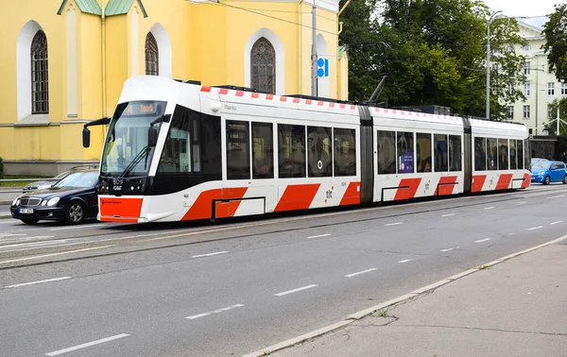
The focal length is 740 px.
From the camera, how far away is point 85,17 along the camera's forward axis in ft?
119

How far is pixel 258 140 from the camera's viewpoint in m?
18.1

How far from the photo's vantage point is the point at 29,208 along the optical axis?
17.6 metres

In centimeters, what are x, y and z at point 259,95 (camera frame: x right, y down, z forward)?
(-59, -203, 1827)

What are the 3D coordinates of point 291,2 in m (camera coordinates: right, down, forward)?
(0.44, -9.61, 40.53)

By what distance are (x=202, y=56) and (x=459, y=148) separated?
56.9ft

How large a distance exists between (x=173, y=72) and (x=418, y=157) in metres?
18.5

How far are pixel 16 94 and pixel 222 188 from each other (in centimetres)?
2626

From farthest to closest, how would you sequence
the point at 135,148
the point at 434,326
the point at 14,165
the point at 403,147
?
the point at 14,165
the point at 403,147
the point at 135,148
the point at 434,326

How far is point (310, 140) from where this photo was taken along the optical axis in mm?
19891

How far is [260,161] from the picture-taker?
59.3 feet

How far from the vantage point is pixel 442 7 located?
55.8 meters

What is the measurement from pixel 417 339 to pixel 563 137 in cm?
5487

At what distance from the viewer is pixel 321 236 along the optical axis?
1477 cm

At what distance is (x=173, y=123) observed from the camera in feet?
52.3

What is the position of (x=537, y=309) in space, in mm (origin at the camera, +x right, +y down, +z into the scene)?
(2539, 1310, 7441)

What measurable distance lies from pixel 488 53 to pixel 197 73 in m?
19.9

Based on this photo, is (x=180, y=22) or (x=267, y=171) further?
(x=180, y=22)

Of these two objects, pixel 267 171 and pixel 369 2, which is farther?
pixel 369 2

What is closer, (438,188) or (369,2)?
(438,188)

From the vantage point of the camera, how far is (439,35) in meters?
56.8

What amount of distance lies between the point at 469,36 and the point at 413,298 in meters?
51.2

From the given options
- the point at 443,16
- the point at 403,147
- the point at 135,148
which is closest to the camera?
the point at 135,148
